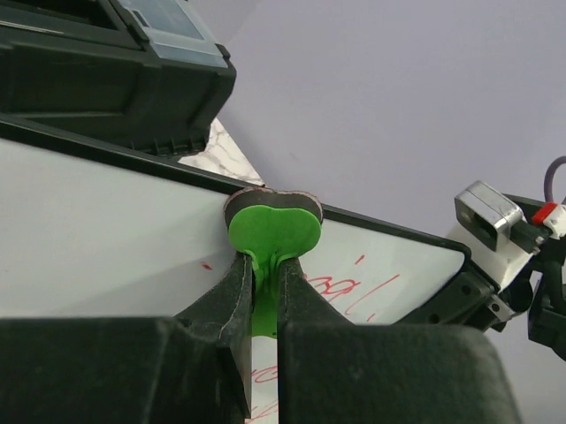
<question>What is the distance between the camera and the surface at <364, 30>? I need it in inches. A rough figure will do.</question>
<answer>23in</answer>
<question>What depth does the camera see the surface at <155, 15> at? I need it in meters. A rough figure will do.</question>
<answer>0.35m</answer>
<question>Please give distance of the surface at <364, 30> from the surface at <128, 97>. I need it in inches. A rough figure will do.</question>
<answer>17in</answer>
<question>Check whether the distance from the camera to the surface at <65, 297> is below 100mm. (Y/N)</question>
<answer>N</answer>
